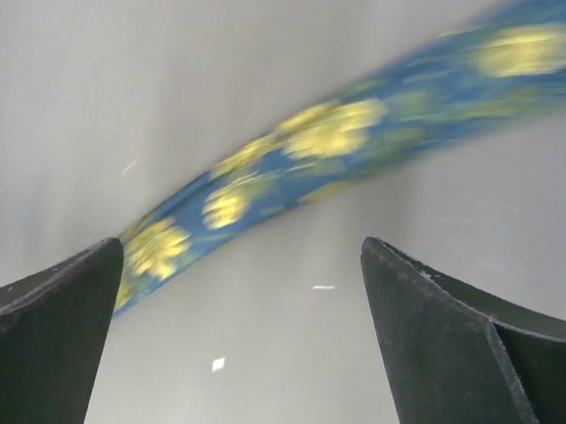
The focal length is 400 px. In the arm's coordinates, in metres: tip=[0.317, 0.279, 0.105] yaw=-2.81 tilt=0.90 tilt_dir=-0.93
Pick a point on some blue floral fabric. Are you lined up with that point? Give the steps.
Blue floral fabric: at (498, 72)
Where the gripper would land, going straight down: (297, 221)
Error right in the image: about 0.097 m
Error up in the image: about 0.075 m
Image right, in the arm's axes = (cos(yaw), sin(yaw)) = (cos(-2.81), sin(-2.81)) = (-0.946, -0.326)
Image up, in the arm's axes = (-sin(yaw), cos(yaw)) = (0.326, -0.946)
Move = error right * image right + error up * image up = 0.097 * (-0.946, -0.326) + 0.075 * (0.326, -0.946) = (-0.067, -0.103) m
Goal = tip + move = (0.317, 0.279) + (-0.067, -0.103) = (0.250, 0.176) m
Distance to move = sqrt((-0.067)^2 + (-0.103)^2) = 0.123 m
Lined up (within 0.02 m)? 0.123 >= 0.02, so no
